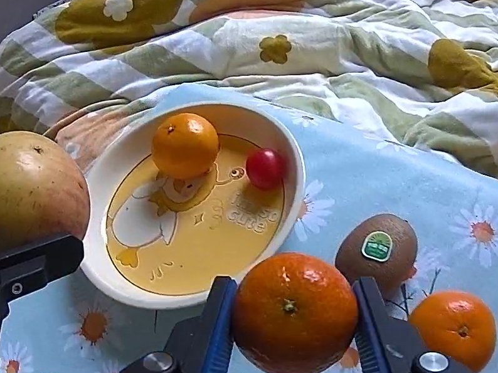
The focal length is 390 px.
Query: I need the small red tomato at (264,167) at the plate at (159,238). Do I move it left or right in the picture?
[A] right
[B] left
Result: B
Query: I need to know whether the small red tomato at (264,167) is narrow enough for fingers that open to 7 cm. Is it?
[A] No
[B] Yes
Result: B
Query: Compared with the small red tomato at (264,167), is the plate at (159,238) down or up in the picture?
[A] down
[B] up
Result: A
